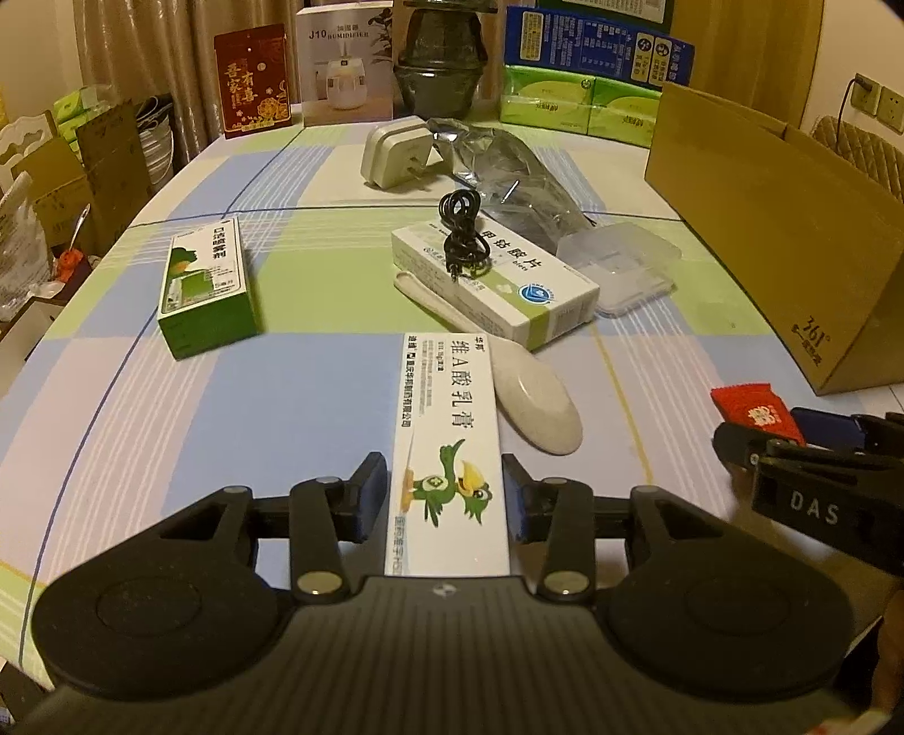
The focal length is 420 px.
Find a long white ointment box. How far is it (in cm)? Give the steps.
Position in the image: (447, 419)
Opposite edges: (392, 455), (500, 455)
Apparent size = 500 - 392 = 108 px
Physical size ≈ 3.7 cm
Distance from the camera = focal length × physical size / apparent size = 420 × 3.7 / 108 = 14.4 cm
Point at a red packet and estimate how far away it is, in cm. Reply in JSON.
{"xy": [755, 410], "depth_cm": 17.2}
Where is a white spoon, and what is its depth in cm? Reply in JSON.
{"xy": [537, 402], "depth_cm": 17.7}
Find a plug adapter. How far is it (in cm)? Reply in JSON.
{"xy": [396, 150], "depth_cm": 32.6}
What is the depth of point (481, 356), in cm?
17.6
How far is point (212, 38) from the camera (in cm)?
96.9
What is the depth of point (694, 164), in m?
0.318
